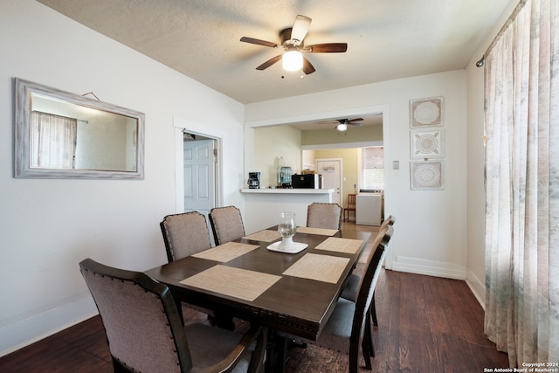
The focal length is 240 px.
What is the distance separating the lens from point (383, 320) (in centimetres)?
206

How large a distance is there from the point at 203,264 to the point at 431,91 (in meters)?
3.28

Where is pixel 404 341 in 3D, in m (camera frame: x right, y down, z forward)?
(0.91, 1.13, 1.76)

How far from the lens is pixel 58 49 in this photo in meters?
1.92

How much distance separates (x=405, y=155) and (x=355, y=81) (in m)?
1.18

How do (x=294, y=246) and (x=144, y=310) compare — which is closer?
(x=144, y=310)

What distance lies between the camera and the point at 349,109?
3.45m

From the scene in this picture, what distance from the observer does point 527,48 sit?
1.37 metres

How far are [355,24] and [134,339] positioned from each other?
2.52 m

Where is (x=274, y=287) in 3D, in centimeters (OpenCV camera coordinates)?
(-2, 46, 110)

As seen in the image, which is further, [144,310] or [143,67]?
[143,67]

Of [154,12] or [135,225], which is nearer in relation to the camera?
[154,12]

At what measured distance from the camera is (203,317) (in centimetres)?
213

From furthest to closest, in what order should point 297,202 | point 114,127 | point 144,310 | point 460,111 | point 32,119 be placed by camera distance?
point 297,202, point 460,111, point 114,127, point 32,119, point 144,310

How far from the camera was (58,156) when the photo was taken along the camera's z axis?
1911 mm

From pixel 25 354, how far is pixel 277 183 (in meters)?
4.60

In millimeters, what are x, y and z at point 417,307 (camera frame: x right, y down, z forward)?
(1290, 1123, 2256)

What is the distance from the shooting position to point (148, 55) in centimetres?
257

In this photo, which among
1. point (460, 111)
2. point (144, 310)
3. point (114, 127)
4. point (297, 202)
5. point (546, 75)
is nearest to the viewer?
point (144, 310)

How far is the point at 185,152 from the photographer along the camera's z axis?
3.93m

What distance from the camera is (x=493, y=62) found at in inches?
74.3

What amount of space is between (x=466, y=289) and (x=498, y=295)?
1.13 meters

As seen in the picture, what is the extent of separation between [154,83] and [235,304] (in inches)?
103
